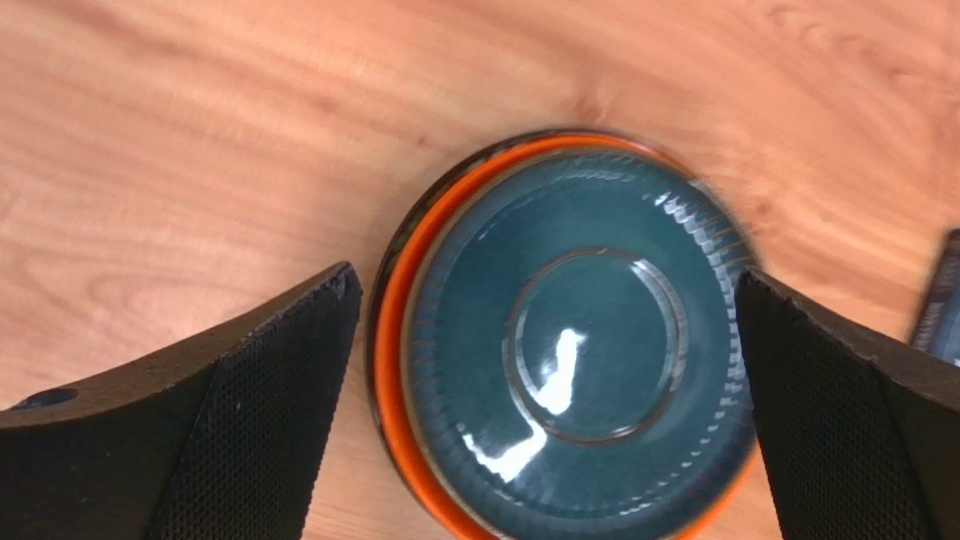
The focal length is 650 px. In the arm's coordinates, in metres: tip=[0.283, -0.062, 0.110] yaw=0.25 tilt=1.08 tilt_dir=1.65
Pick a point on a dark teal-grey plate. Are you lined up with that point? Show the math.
Dark teal-grey plate: at (577, 359)
Where the gripper would land, going straight down: (482, 292)
Error right in the picture: about 0.036 m
Error up in the picture: about -0.022 m
Picture right, in the arm's axes = (cos(yaw), sin(yaw)) = (cos(0.25), sin(0.25)) = (0.969, 0.247)
Picture up, in the arm's axes = (-sin(yaw), cos(yaw)) = (-0.247, 0.969)
Move = error right * picture right + error up * picture up = 0.036 * (0.969, 0.247) + (-0.022) * (-0.247, 0.969) = (0.040, -0.012) m
Target = tip + move = (0.283, -0.062) + (0.040, -0.012) = (0.323, -0.074) m
Distance to move = sqrt(0.040^2 + (-0.012)^2) = 0.042 m
Lined up (within 0.02 m)? 0.042 >= 0.02, so no
